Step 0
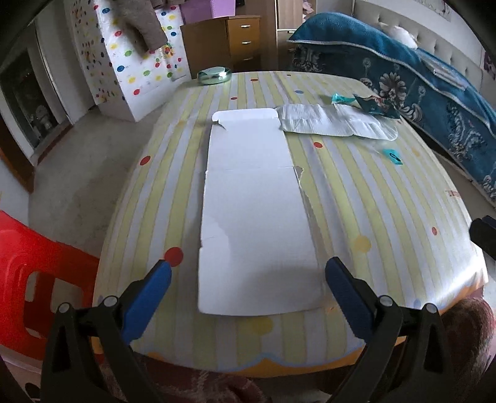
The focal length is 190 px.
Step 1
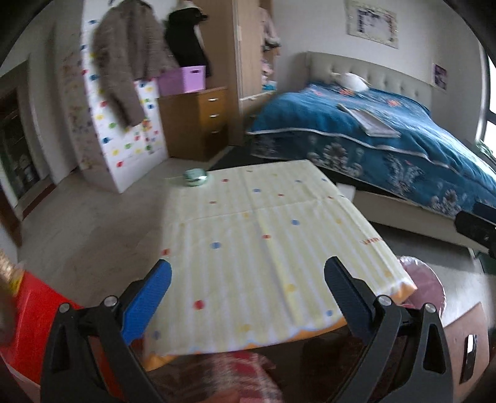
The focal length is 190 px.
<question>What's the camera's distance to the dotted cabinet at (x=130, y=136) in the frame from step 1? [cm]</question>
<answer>around 118.4 cm</answer>
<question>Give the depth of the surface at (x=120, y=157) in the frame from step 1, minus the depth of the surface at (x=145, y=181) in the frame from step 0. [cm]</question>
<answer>99.4 cm</answer>
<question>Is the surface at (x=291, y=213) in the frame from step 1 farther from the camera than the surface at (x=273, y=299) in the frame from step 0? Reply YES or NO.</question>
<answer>YES</answer>
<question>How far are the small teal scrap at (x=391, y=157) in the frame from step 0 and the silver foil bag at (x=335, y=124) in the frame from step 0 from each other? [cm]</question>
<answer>around 8.0 cm</answer>
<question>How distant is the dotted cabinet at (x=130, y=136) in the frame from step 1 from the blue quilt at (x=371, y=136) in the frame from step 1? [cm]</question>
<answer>around 150.9 cm</answer>
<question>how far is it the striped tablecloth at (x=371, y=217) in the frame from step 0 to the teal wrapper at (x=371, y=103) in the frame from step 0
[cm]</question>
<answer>around 19.2 cm</answer>
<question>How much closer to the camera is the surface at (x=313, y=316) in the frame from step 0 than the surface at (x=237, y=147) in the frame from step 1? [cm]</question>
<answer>162.0 cm</answer>
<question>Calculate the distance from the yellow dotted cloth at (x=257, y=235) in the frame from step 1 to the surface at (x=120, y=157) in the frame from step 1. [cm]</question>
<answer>around 133.9 cm</answer>
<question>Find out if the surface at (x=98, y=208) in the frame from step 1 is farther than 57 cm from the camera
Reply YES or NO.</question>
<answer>YES</answer>
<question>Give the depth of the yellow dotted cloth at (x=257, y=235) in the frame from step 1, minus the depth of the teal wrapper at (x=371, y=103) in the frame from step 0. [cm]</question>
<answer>14.9 cm</answer>
